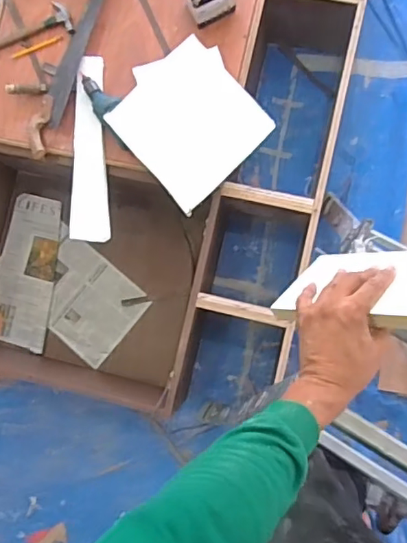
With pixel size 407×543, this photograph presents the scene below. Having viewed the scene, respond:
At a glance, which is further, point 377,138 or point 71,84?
point 377,138

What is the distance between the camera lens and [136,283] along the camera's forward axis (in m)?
1.823

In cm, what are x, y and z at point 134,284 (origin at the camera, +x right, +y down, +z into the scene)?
(-23.4, 4.4, 182.0)

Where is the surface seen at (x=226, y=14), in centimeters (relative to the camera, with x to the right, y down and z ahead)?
(6.3, -71.1, 146.3)

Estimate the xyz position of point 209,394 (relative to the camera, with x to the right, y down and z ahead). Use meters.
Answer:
(0.021, 0.419, 1.820)

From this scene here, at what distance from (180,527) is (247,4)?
1439 millimetres

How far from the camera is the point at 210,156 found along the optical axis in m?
1.463

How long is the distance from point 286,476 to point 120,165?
1177 mm

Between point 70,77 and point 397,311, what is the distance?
4.159 ft

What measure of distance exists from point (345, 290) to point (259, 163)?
4.219 ft

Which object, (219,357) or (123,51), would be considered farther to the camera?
(219,357)

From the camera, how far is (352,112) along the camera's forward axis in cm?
176.9

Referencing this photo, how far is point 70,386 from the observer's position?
1.857m

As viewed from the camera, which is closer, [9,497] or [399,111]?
[399,111]

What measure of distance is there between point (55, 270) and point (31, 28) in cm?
77.2

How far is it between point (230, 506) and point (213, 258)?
1415mm

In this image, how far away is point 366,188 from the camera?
1.714 metres

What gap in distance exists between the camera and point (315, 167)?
176.3 cm

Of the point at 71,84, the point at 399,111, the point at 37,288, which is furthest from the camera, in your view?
the point at 37,288

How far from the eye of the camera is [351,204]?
5.615ft

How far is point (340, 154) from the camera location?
5.824 ft

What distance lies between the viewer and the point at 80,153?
152.4 cm

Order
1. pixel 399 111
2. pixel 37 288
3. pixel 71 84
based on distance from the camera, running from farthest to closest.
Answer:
pixel 37 288 → pixel 399 111 → pixel 71 84
